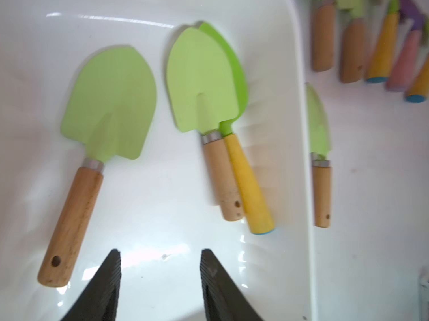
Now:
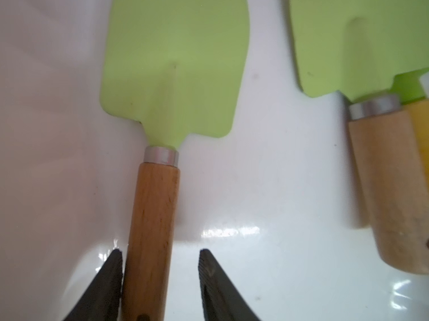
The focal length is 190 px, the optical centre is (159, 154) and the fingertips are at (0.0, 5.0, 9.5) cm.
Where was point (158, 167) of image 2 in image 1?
[88, 170]
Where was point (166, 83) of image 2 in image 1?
[103, 124]
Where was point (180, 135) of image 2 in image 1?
[108, 154]
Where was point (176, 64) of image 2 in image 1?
[111, 114]
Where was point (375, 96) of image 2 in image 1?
[211, 132]
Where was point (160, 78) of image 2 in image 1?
[100, 120]
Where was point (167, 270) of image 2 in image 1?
[82, 232]
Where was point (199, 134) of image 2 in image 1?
[121, 156]
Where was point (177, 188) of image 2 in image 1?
[98, 185]
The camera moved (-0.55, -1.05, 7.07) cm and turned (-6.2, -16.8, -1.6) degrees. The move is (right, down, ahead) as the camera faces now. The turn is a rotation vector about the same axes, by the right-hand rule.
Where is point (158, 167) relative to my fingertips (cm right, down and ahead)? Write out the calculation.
Same point in image 1: (88, 170)
Lens distortion: small, but non-square pixels can throw off triangulation
Estimated depth: about 8.3 cm
Right of the camera = (x - centre x) * depth / focal length = (158 - 159) * 8.3 / 190 = 0.0 cm
Down from the camera = (y - centre y) * depth / focal length = (167 - 154) * 8.3 / 190 = 0.6 cm
From the fingertips = (right, down, depth) - fingertips = (0.0, 0.6, 8.3) - (0.0, 5.0, 9.5) = (0.0, -4.4, -1.2) cm
Would closing now pinch that exact spot? no
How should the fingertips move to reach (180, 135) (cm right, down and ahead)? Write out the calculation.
Same point in image 1: (108, 154)
Lens distortion: small
Without the rotation = (108, 154) rotated by (6.2, 16.8, 1.6) degrees = (165, 133)
Shift in x = 165 - 180 = -15 px
Pixels from centre = 165 - 159 = 6 px
Depth = (focal length * move right - pixels from centre * move ahead) / shift = (190 * (-0.55) - 6 * 7.07) / (-15) = (-104.5 - 42.42) / (-15) = -146.92 / (-15) = 9.8 cm
Right of the camera = (x - centre x) * depth / focal length = (180 - 159) * 9.8 / 190 = 1.1 cm
Down from the camera = (y - centre y) * depth / focal length = (135 - 154) * 9.8 / 190 = -1.0 cm
From the fingertips = (right, down, depth) - fingertips = (1.1, -1.0, 9.8) - (0.0, 5.0, 9.5) = (1.1, -6.0, 0.3) cm
Would closing now pinch that exact spot? no
